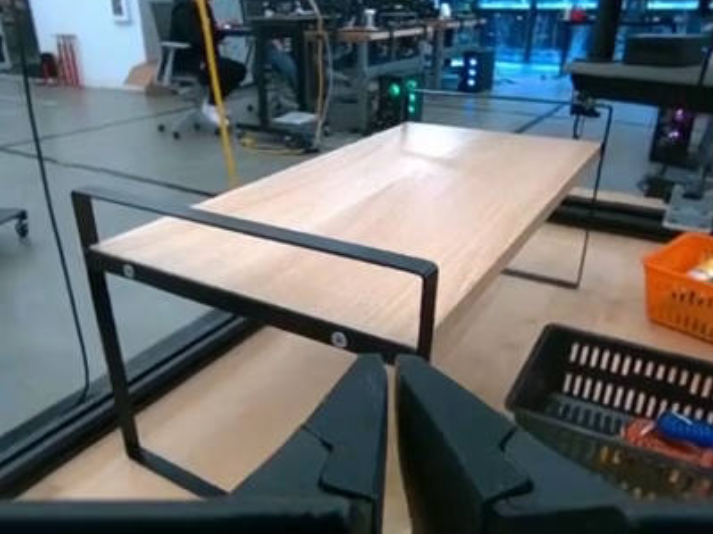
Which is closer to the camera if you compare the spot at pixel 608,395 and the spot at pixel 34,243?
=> spot at pixel 608,395
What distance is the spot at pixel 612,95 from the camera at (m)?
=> 1.160
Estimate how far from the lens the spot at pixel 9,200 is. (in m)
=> 3.174
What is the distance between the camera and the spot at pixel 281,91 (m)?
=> 4.355
